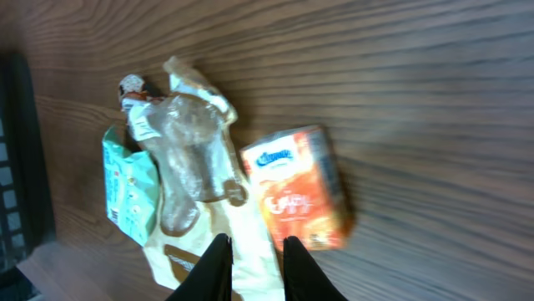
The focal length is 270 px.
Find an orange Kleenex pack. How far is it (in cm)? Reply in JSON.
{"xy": [289, 165], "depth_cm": 16.9}
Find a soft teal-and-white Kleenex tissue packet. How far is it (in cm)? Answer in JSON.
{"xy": [130, 171], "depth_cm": 24.8}
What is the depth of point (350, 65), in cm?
16.5
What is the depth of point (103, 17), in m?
0.292
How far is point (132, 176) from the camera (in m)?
0.250
